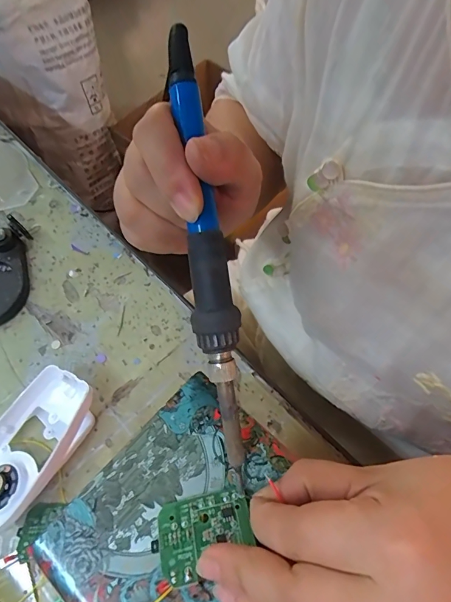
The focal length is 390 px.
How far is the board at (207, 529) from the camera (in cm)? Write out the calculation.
Opposite edges: (157, 549), (251, 527)
Actual size across the view ~ 4.4 cm
Apparent size = sqrt((251 - 157)**2 + (549 - 527)**2) = 97 px
Depth = focal length * actual size / apparent size = 390 * 4.4 / 97 = 17.7 cm
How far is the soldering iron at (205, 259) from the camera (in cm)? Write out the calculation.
Opposite edges: (178, 23), (237, 486)
Actual size across the view ~ 21.2 cm
Apparent size = sqrt((237 - 178)**2 + (486 - 23)**2) = 467 px
Depth = focal length * actual size / apparent size = 390 * 21.2 / 467 = 17.7 cm
